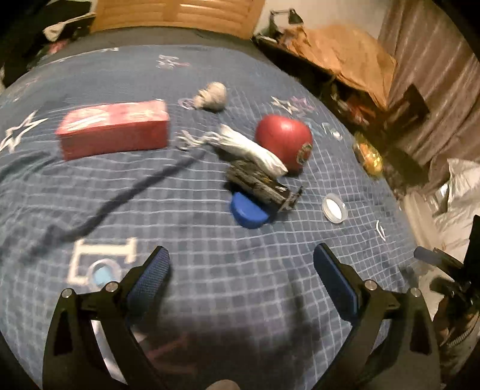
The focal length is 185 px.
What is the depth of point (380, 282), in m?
0.175
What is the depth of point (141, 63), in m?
0.342
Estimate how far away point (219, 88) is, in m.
0.252
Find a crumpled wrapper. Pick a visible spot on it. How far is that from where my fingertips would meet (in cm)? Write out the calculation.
Where the fingertips would meet: pixel (241, 246), depth ≈ 13.1 cm
Crumpled wrapper: pixel (258, 177), depth ≈ 16.9 cm
Ahead = object depth - fingertip depth = 16.9 - 13.1 = 3.8 cm
Right of the fingertips ≈ 1.5 cm
Down from the fingertips ≈ -5.4 cm
Distance = √(ahead² + right² + down²) = √(3.8² + 1.5² + (-5.4)²) = 6.8 cm
